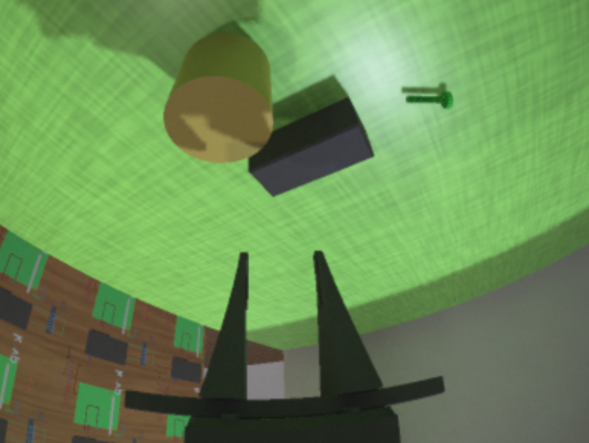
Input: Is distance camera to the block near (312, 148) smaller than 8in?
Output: yes
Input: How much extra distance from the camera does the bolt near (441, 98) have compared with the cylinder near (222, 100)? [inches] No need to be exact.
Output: approximately 2in
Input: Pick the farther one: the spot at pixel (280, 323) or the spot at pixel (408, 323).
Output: the spot at pixel (408, 323)
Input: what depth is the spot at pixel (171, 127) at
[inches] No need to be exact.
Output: approximately 5in
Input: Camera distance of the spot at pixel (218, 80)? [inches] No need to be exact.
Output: approximately 4in
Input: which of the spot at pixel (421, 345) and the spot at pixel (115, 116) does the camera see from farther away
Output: the spot at pixel (421, 345)
